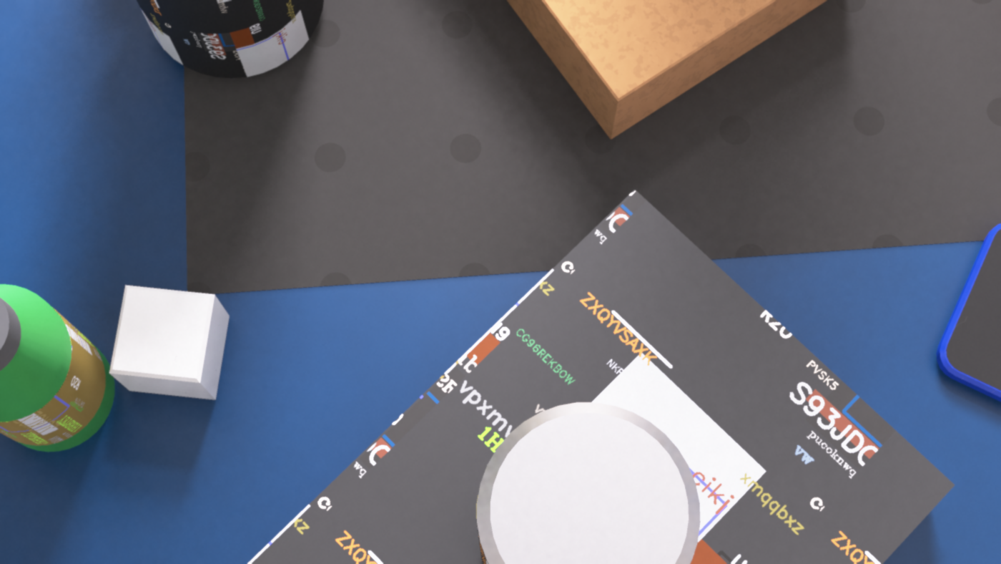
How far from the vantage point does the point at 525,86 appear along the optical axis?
25.01 inches

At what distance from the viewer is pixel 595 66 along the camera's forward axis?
1.942ft

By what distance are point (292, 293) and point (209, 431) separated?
6.5cm

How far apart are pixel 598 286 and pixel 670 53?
9.7 cm

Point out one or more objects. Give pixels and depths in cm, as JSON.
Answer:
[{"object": "block", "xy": [169, 342], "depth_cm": 56.9}]

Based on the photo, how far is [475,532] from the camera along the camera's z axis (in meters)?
0.557

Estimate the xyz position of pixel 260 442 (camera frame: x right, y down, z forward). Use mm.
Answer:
(-95, 64, 594)

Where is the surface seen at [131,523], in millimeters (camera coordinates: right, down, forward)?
(-144, 94, 585)

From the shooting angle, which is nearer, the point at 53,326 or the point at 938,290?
the point at 53,326

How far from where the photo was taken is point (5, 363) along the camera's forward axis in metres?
0.505

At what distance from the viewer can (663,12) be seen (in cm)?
59.8

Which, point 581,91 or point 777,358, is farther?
point 581,91

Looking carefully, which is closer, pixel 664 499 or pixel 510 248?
pixel 664 499

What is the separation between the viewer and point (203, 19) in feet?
1.893

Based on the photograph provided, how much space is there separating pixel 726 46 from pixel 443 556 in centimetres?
23.5

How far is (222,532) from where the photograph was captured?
1.916 ft

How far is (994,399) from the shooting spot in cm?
59.8

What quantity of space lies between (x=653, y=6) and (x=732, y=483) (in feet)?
0.627
